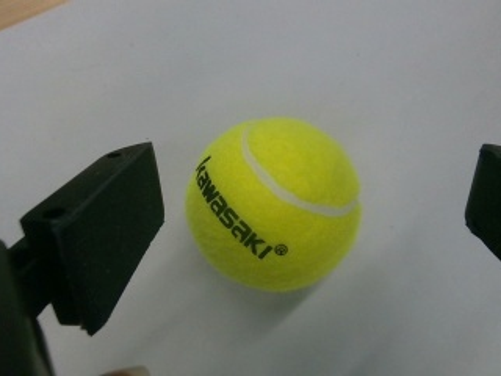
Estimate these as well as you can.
> distance camera the tennis ball
103 mm.
> For my lab report, what is the width of the tennis ball?
60 mm.
